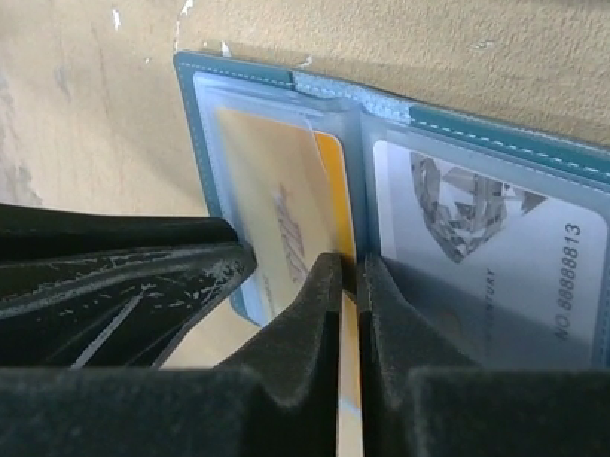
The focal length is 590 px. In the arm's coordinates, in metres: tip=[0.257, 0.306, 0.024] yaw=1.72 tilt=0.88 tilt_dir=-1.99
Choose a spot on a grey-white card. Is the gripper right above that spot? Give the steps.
Grey-white card: pixel (494, 229)
Going straight down, the gripper lands at: (385, 244)
Error right in the picture ≈ 0.039 m
Error up in the picture ≈ 0.024 m
Picture right, in the arm's axes = (cos(yaw), sin(yaw)) = (cos(1.72), sin(1.72)) = (-0.149, 0.989)
Picture up, in the arm's axes = (-sin(yaw), cos(yaw)) = (-0.989, -0.149)
Move = error right × picture right + error up × picture up = 0.039 × (-0.149, 0.989) + 0.024 × (-0.989, -0.149) = (-0.030, 0.035) m
Target = tip + move = (0.257, 0.306) + (-0.030, 0.035) = (0.227, 0.341) m
Length of the move = √((-0.030)² + 0.035²) = 0.046 m
Lined up (within 0.02 m)? 0.046 ≥ 0.02, so no
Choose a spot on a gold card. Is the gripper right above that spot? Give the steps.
Gold card: pixel (293, 210)
Going straight down, the gripper lands at: (385, 244)
Error right in the picture ≈ -0.021 m
Error up in the picture ≈ 0.007 m
Picture right, in the arm's axes = (cos(yaw), sin(yaw)) = (cos(1.72), sin(1.72)) = (-0.149, 0.989)
Picture up, in the arm's axes = (-sin(yaw), cos(yaw)) = (-0.989, -0.149)
Move = error right × picture right + error up × picture up = -0.021 × (-0.149, 0.989) + 0.007 × (-0.989, -0.149) = (-0.004, -0.022) m
Target = tip + move = (0.257, 0.306) + (-0.004, -0.022) = (0.253, 0.284) m
Length of the move = √((-0.004)² + (-0.022)²) = 0.022 m
Lined up (within 0.02 m)? 0.022 ≥ 0.02, so no
